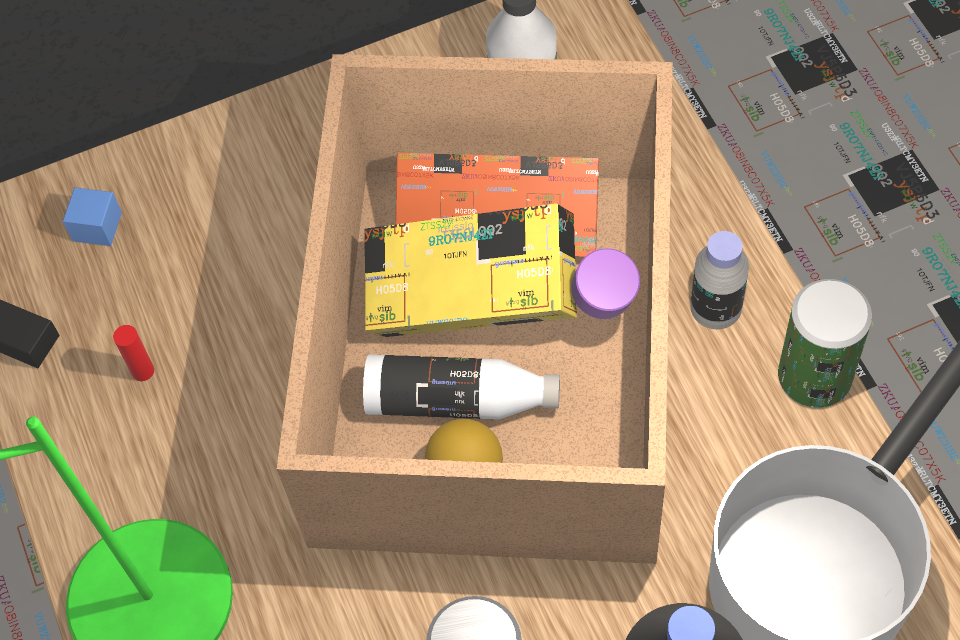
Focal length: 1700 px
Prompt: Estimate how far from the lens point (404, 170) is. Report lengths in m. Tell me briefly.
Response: Estimated at 1.56 metres.

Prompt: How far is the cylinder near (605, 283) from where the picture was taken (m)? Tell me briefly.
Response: 1.45 metres.

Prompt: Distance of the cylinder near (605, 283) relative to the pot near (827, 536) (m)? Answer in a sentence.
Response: My estimate is 0.29 metres.

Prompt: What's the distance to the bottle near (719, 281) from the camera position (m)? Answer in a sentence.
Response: Its depth is about 1.48 metres.

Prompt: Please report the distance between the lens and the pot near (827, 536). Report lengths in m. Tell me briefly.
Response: Close to 1.45 metres.

